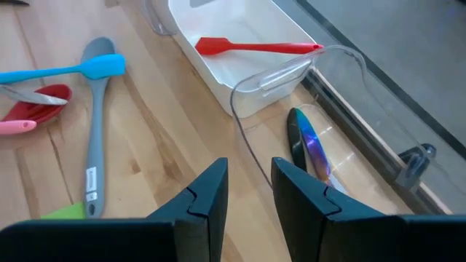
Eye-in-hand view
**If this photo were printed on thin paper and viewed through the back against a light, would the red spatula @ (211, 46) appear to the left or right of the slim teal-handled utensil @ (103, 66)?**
left

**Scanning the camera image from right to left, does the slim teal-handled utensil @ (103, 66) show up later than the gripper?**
yes

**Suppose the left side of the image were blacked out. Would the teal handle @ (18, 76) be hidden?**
yes

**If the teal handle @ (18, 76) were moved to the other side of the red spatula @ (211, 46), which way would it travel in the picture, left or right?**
right

